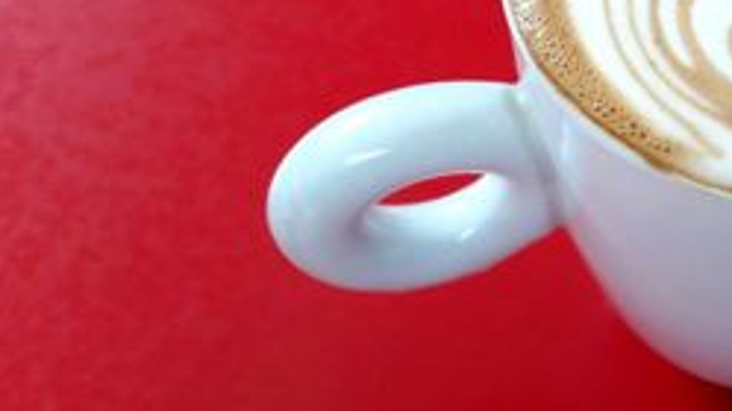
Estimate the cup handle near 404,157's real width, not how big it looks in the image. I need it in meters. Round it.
0.04 m
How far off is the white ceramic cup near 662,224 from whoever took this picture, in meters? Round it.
0.28 m
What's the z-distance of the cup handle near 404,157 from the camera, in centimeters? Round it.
29 cm
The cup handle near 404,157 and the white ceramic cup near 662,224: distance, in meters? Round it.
0.04 m
